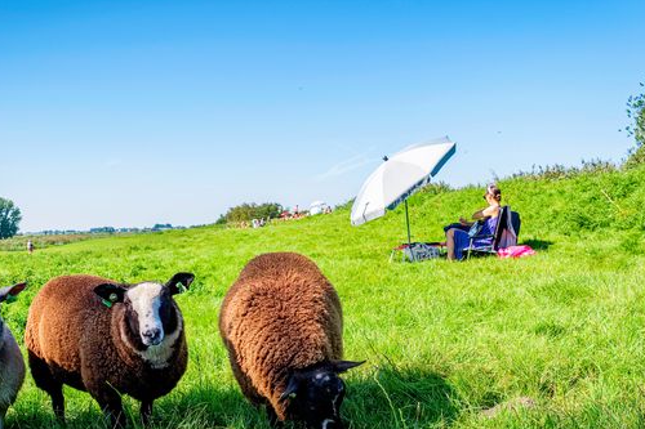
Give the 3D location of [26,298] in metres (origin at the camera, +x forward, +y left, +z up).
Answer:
(12.90, 7.69, -2.19)

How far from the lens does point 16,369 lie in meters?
4.08

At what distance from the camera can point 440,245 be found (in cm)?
1350

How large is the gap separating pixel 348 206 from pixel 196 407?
31.3 metres

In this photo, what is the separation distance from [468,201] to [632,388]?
18.0 meters

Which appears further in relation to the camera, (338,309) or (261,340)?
(338,309)

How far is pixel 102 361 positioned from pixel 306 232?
20.6m

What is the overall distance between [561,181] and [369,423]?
19.0m

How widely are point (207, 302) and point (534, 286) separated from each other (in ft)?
21.2

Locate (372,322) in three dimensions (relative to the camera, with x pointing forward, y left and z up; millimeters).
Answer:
(7309, -718, -1580)

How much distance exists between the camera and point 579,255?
36.5ft

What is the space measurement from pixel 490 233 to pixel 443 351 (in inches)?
297

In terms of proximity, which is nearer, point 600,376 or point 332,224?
point 600,376

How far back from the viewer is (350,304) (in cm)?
879

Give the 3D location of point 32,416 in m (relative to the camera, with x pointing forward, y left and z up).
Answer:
(4.77, 2.82, -1.97)

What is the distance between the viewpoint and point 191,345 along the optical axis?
684cm

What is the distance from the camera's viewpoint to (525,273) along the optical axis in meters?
9.53

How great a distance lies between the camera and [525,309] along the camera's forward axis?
7.15 meters

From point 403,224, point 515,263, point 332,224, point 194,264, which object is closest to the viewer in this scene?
point 515,263

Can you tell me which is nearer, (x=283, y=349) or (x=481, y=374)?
(x=283, y=349)

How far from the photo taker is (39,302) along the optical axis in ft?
16.7

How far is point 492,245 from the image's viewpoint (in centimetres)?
1236

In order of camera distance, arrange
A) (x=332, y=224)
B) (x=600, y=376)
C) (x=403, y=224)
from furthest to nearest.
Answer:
(x=332, y=224), (x=403, y=224), (x=600, y=376)
